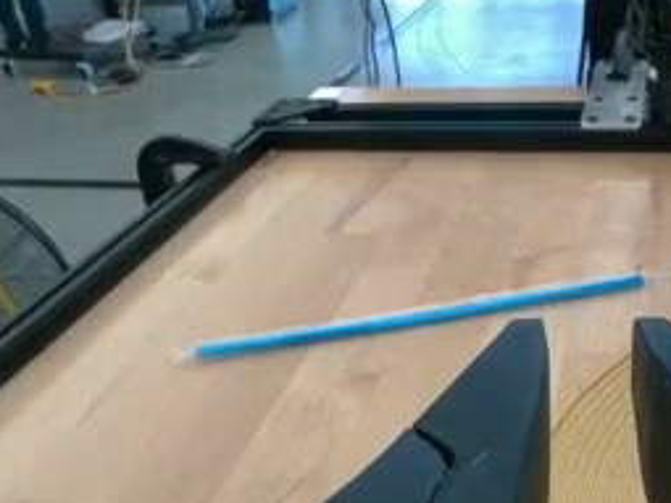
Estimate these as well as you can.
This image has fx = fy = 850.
The distance from the camera to point <472, 393> is 8 centimeters.
Measured from the camera, point <303, 401> is 45 centimeters away.
For point <38, 169> versus point <490, 272>, the deeper object is point <38, 169>.
Measured from the camera, point <522, 272> is 52 centimeters away.
The distance from the camera to point <624, 370> is 42 centimeters.
The photo places point <501, 493> at a depth of 6 centimeters.
The distance of point <624, 370> from point <501, 493> is about 39 centimeters.
Point <303, 401> and point <522, 272> sit about 16 centimeters from each other.
